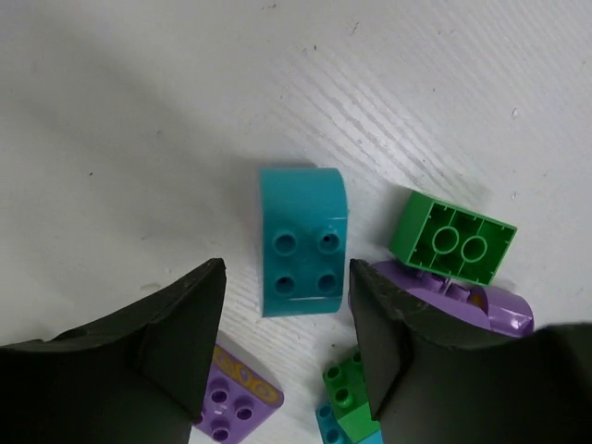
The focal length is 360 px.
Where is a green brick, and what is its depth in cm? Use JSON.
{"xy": [440, 238], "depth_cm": 16.7}
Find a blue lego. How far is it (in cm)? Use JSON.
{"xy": [302, 199], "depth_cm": 13.4}
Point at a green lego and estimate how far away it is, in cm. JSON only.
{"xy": [344, 378], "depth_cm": 18.6}
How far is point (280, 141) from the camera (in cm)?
15.8
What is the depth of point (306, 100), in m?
0.155
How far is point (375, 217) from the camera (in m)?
0.176
